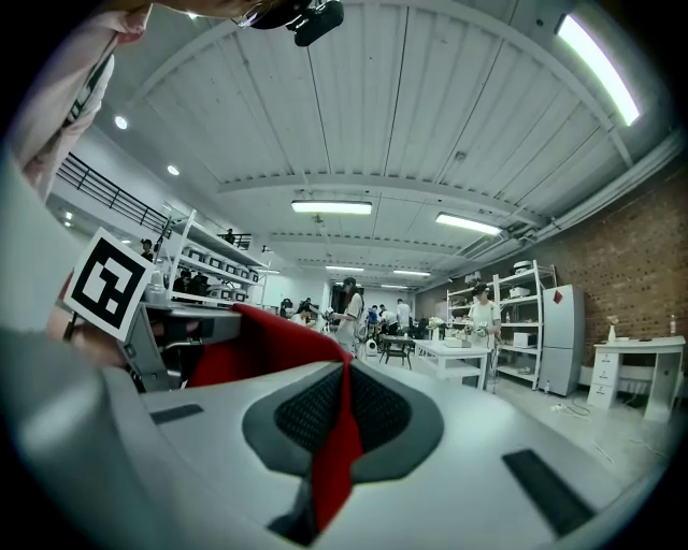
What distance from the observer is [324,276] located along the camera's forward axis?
5.29 metres

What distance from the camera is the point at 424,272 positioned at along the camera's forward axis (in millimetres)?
4646

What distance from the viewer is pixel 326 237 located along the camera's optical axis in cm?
383.1

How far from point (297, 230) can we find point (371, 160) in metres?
2.53

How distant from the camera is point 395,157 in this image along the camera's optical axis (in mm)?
1680

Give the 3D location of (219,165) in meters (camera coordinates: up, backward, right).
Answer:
(1.701, -1.799, -1.903)

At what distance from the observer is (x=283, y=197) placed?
259.3 cm

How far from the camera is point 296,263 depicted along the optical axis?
5.06m

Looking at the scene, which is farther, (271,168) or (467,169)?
(271,168)

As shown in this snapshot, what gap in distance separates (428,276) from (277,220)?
4.62 metres

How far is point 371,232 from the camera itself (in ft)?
11.78

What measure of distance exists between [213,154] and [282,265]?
3.98 metres

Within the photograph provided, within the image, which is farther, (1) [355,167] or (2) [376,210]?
(2) [376,210]

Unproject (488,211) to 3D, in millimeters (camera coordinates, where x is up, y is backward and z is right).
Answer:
(1168, -2166, 2469)

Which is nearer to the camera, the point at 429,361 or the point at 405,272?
the point at 429,361

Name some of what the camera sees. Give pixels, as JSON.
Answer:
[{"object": "tablecloth", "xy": [341, 435]}]

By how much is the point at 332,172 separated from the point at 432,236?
102.67 inches

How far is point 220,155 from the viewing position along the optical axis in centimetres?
161.6
